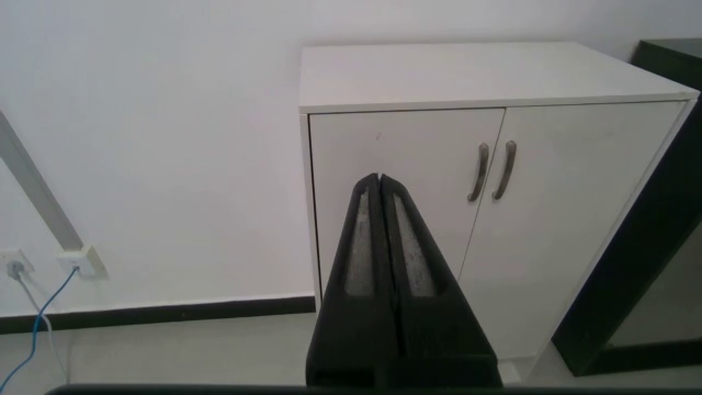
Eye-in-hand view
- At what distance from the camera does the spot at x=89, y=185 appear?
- Maybe 69.6 cm.
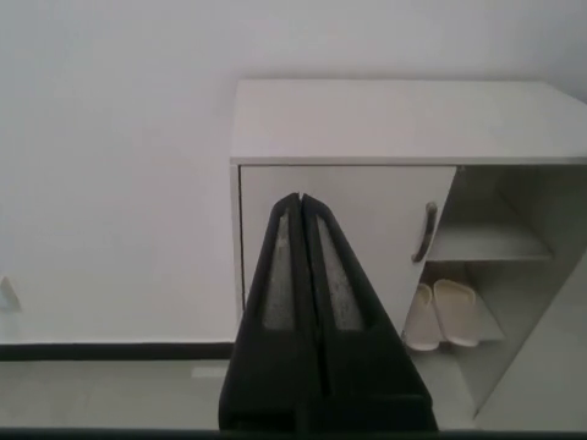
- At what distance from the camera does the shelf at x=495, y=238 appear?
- Maybe 63.0 cm.
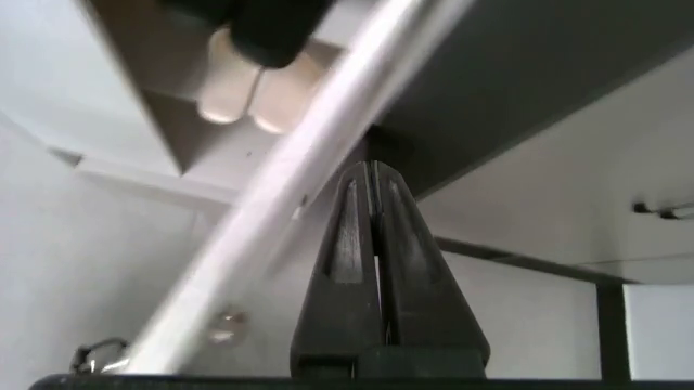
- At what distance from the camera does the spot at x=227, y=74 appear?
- Maybe 57.3 cm.
